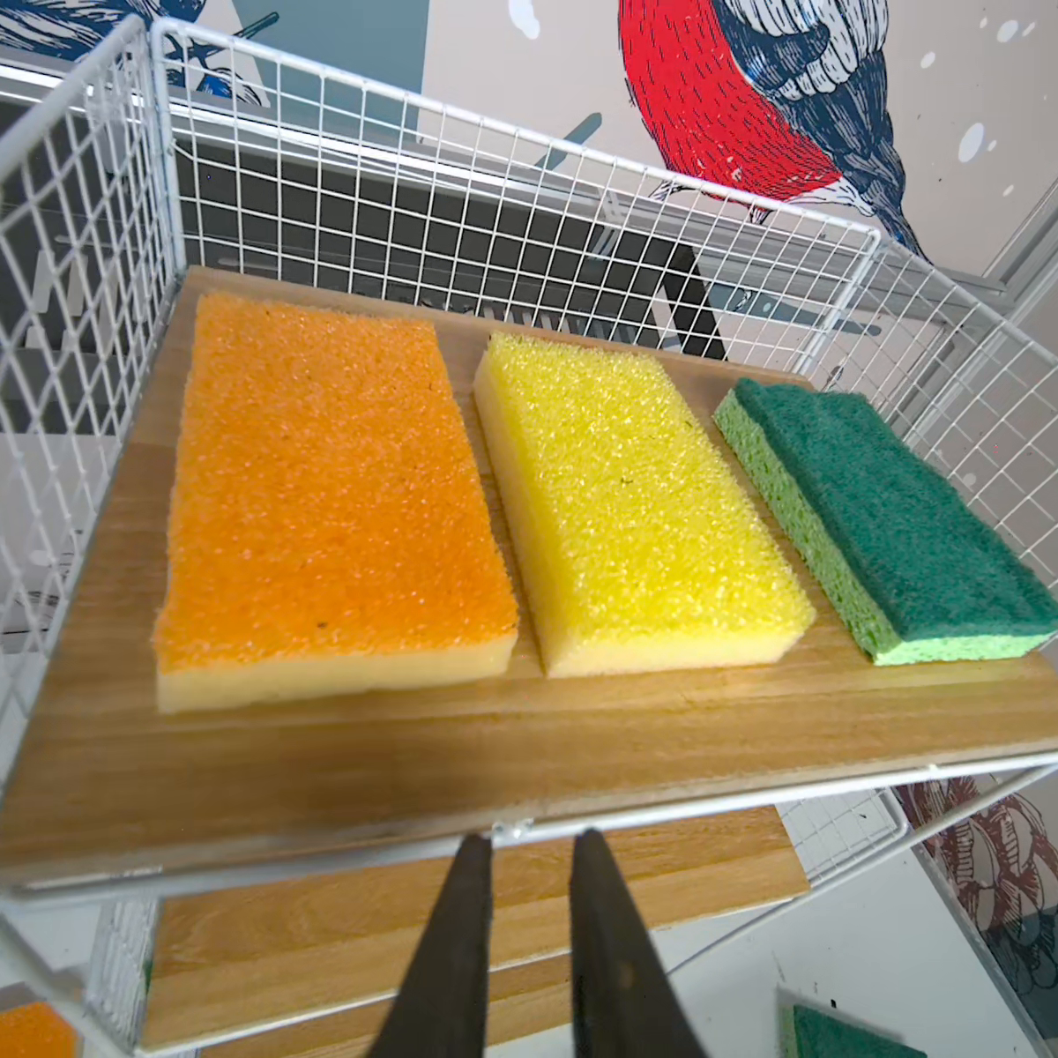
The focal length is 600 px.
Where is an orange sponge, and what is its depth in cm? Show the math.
Position in the image: (335, 563)
Edge pixels: (171, 503), (481, 488)
Size in pixels = sqrt((481 - 171)^2 + (503 - 488)^2) = 310 px
Actual size ≈ 6.7 cm
Distance = focal length * actual size / size in pixels = 600 * 6.7 / 310 = 13.0 cm
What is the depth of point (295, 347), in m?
0.168
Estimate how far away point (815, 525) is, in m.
0.202
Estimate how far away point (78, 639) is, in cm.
11.7
